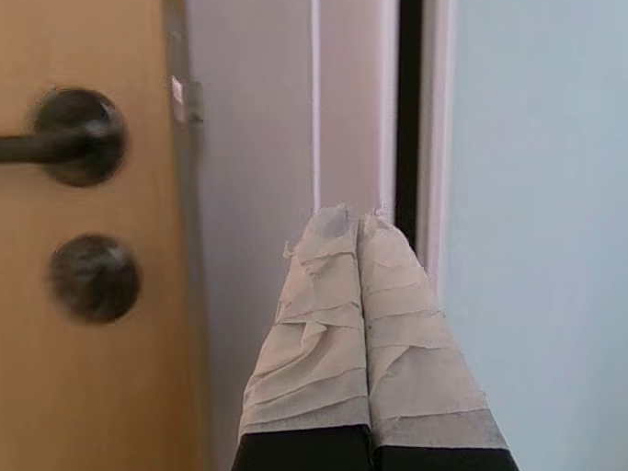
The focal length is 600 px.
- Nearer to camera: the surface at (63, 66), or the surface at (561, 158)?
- the surface at (63, 66)
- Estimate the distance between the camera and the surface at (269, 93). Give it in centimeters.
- ~48.3 centimeters
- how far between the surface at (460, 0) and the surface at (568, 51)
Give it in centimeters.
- ~9.7 centimeters
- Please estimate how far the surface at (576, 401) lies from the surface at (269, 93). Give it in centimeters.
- ~39.3 centimeters
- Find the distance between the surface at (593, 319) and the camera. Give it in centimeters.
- ~53.6 centimeters
